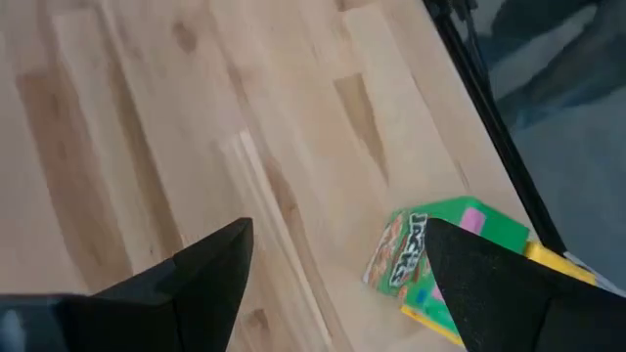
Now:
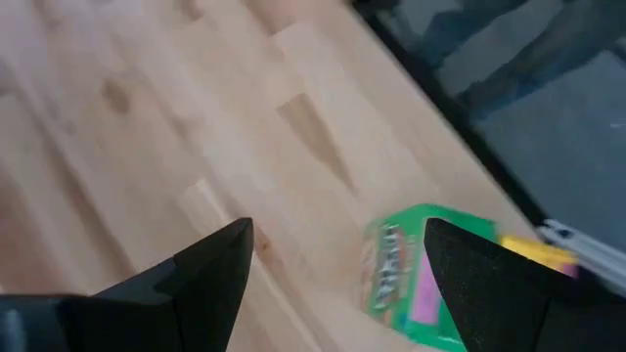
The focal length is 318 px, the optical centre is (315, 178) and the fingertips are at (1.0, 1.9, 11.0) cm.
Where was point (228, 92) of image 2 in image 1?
[289, 54]
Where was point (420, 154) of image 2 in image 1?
[456, 155]
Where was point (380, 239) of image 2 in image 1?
[403, 225]
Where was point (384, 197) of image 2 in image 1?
[414, 189]
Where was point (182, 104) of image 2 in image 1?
[244, 54]
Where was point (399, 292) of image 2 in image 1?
[420, 272]
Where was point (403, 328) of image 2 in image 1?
[421, 301]
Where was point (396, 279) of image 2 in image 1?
[417, 261]
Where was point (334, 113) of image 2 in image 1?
[384, 99]
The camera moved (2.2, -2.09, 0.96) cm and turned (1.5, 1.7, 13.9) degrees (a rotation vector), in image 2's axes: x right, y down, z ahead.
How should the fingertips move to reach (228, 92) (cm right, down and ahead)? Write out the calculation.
Match in image 1: (289, 54)
Lens distortion: small
With the camera's turn undone = (289, 54) rotated by (-1.5, -1.7, -13.9) degrees = (252, 74)
Shift in x = 252 − 228 = 24 px
Pixels from centre = 252 − 315 = -63 px
Depth = (focal length × move right − pixels from centre × move ahead) / shift = (318 × 2.2 − (-63) × 0.96) / 24 = (699.6 − (-60.48)) / 24 = 760.08 / 24 = 31.7 cm
Right of the camera = (x − centre x) × depth / focal length = (228 − 315) × 31.7 / 318 = -8.7 cm
Down from the camera = (y − centre y) × depth / focal length = (92 − 178) × 31.7 / 318 = -8.6 cm
From the fingertips = (right, down, depth) − fingertips = (-8.7, -8.6, 31.7) − (1.0, 1.9, 11.0) = (-9.7, -10.5, 20.7) cm
Would closing now pinch that exact spot? no
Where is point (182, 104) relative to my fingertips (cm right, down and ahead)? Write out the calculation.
Match in image 1: (244, 54)
Lens distortion: small
With the camera's turn undone = (244, 54) rotated by (-1.5, -1.7, -13.9) degrees = (208, 84)
Shift in x = 208 − 182 = 26 px
Pixels from centre = 208 − 315 = -107 px
Depth = (focal length × move right − pixels from centre × move ahead) / shift = (318 × 2.2 − (-107) × 0.96) / 26 = (699.6 − (-102.72)) / 26 = 802.32 / 26 = 30.9 cm
Right of the camera = (x − centre x) × depth / focal length = (182 − 315) × 30.9 / 318 = -12.9 cm
Down from the camera = (y − centre y) × depth / focal length = (104 − 178) × 30.9 / 318 = -7.2 cm
From the fingertips = (right, down, depth) − fingertips = (-12.9, -7.2, 30.9) − (1.0, 1.9, 11.0) = (-13.9, -9.1, 19.9) cm
Would closing now pinch that exact spot? no
